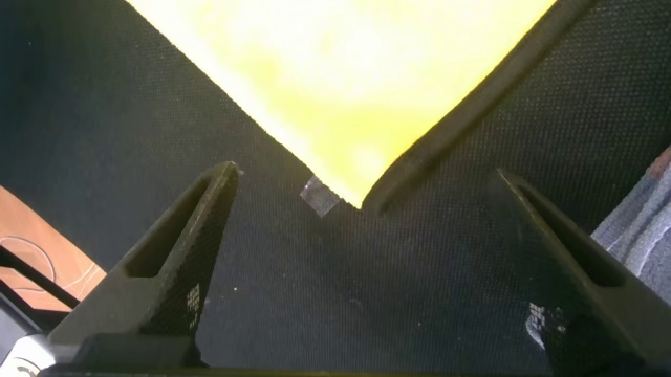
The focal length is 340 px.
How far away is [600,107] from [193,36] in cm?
17.6

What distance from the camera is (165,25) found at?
163 millimetres

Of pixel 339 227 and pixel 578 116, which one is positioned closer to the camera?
pixel 578 116

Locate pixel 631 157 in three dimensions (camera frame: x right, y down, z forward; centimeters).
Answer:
(11.6, -1.3, 13.1)

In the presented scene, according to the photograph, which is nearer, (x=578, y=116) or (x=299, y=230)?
(x=578, y=116)

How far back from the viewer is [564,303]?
83 mm

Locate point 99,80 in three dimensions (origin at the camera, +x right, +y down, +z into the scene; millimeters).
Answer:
(-136, -65, 195)

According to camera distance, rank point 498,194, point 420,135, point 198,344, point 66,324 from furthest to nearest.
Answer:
point 198,344, point 420,135, point 498,194, point 66,324

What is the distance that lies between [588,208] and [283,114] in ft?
0.454

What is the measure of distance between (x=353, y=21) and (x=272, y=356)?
0.207m

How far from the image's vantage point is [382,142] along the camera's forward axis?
0.490 feet

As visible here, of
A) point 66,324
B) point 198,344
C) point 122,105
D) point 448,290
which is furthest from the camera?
point 198,344

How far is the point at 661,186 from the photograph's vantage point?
0.125 metres

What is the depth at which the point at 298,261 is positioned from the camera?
0.637 feet

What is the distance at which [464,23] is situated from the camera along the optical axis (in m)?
0.126

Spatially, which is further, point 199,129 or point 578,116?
point 199,129

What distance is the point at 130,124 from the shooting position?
7.82 inches

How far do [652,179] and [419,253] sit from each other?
0.096 metres

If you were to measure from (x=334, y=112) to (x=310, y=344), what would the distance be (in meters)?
0.145

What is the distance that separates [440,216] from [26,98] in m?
0.265

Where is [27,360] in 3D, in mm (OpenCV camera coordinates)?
(-260, 144, 288)

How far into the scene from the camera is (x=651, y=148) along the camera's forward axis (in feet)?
0.422

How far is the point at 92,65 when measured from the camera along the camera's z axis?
0.193 metres
